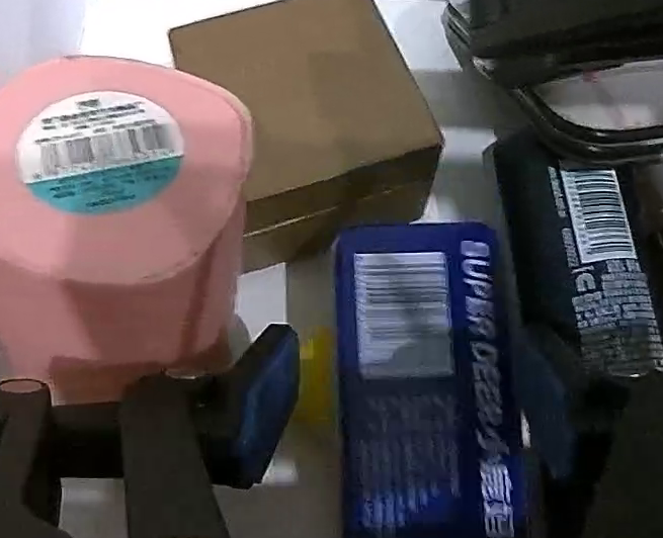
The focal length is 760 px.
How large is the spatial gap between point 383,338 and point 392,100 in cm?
6.3

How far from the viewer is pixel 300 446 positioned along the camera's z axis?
17.6cm

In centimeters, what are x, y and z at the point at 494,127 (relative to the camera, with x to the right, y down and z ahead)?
(4.9, -4.2, 22.2)

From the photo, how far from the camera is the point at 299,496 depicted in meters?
0.17

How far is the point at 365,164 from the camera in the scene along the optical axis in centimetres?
17.0

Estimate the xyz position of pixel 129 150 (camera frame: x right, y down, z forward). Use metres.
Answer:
(-0.033, -0.019, 0.120)

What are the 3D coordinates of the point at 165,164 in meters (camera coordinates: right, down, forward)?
(-0.027, -0.016, 0.120)

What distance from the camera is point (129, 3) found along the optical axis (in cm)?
24.7

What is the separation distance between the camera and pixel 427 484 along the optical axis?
0.13m

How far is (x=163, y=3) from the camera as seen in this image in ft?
0.81

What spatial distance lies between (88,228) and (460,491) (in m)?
0.08

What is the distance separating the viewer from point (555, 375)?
0.11 meters

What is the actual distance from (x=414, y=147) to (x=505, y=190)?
0.03 meters

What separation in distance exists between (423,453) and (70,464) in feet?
0.21

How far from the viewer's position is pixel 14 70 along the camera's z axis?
0.650 ft

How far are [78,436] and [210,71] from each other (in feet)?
0.35

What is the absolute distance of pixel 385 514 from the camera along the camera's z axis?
0.432 ft

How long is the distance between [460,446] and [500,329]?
0.082 ft
